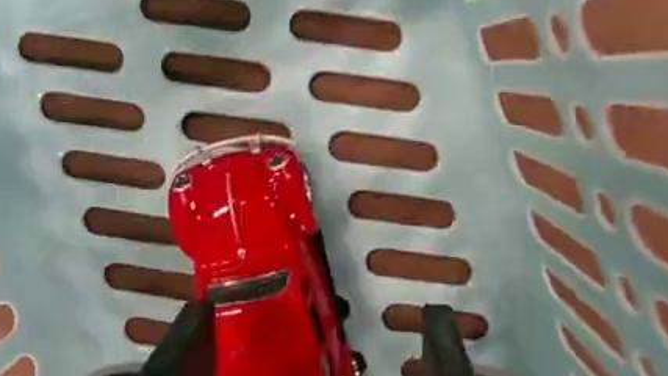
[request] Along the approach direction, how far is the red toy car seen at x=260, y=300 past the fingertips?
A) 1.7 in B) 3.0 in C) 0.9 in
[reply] C
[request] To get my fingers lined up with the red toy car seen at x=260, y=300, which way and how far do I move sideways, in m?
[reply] Left 0.020 m
